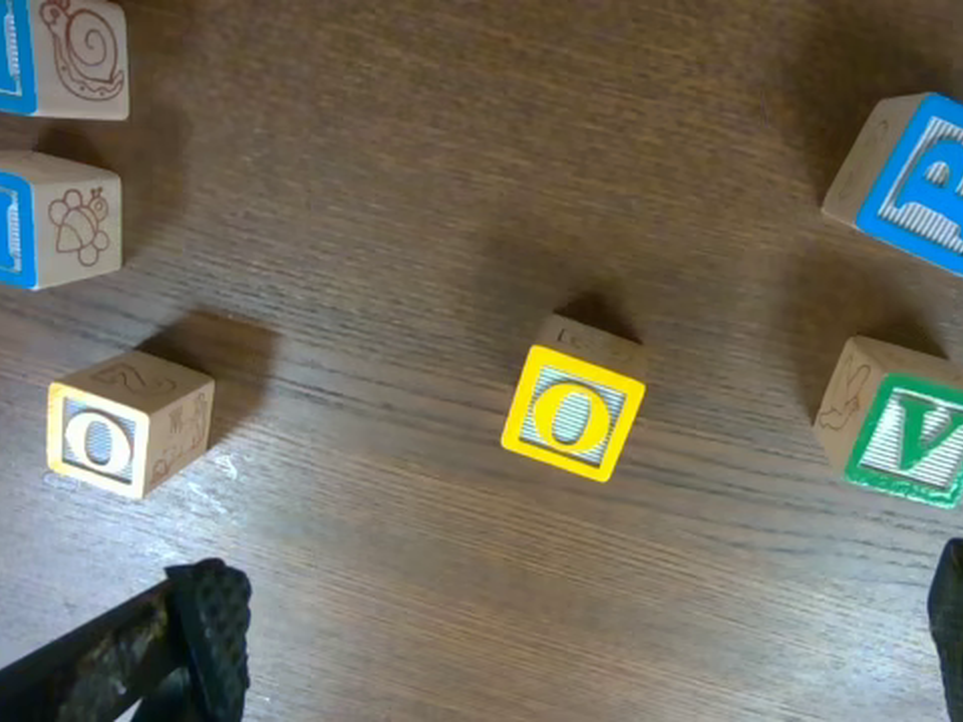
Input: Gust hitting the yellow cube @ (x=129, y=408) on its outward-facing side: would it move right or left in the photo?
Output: right
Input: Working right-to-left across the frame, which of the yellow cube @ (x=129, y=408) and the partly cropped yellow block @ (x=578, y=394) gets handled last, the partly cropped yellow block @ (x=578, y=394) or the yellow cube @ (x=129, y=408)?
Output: the yellow cube
